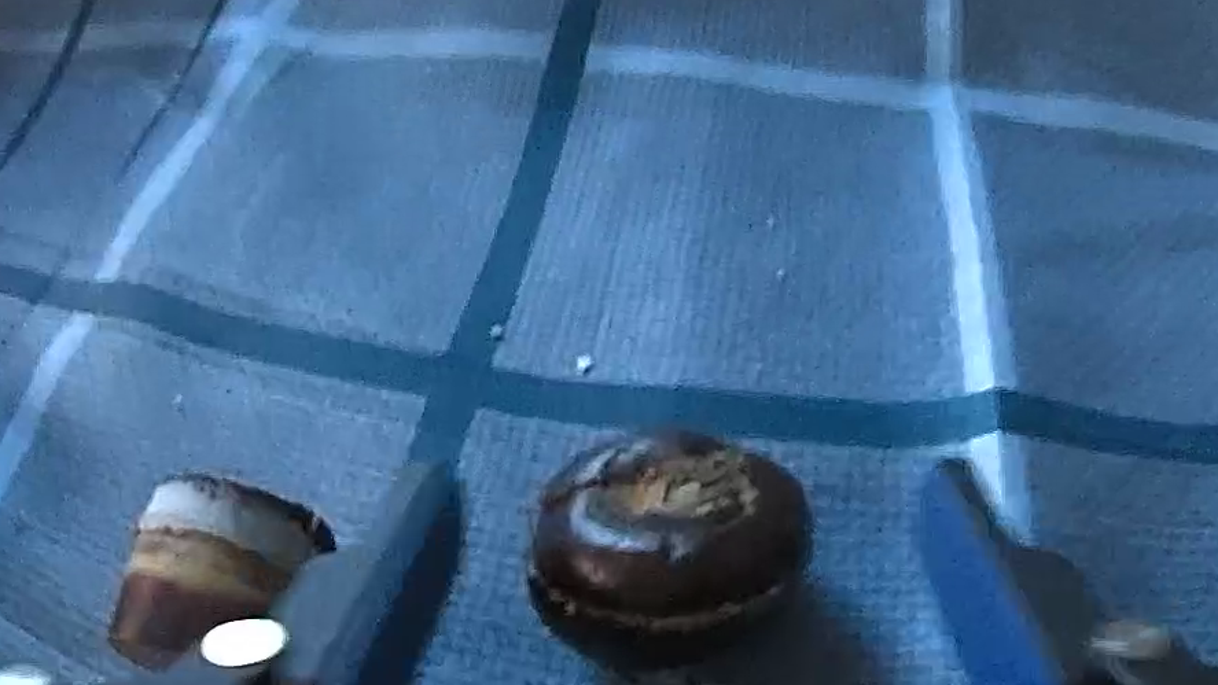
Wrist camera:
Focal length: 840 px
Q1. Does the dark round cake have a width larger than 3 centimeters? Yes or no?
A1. Yes.

